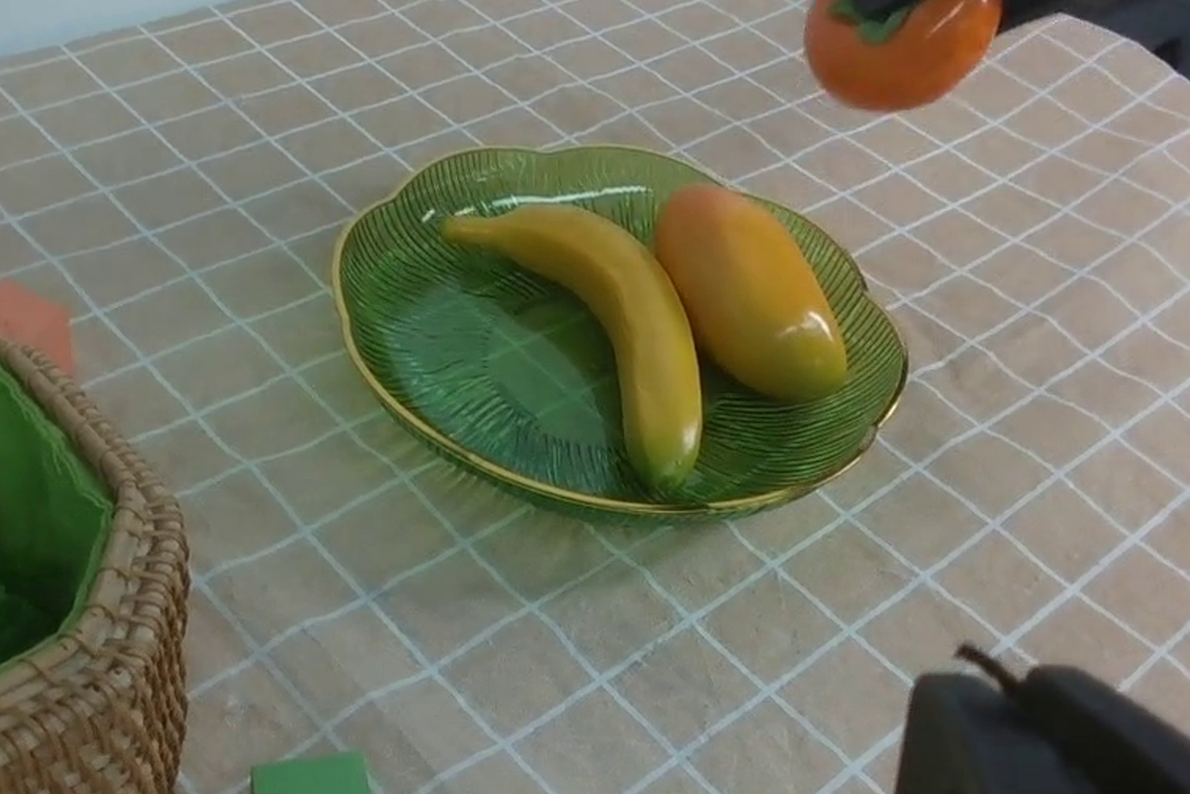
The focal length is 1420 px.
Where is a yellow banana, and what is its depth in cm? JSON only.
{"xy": [568, 244], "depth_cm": 67.0}
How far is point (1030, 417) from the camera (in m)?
0.688
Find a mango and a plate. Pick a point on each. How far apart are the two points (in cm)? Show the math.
Mango: pixel (734, 263), depth ~ 64.8 cm
Plate: pixel (477, 346), depth ~ 67.5 cm
Difference in the image plane ~ 12.3 cm
Depth difference = 67.5 - 64.8 = 2.7 cm
Total distance = sqrt(difference in the image plane**2 + depth difference**2) = sqrt(12.3**2 + 2.7**2) = 12.6 cm
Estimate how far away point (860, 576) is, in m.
0.595
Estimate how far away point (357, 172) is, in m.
0.780
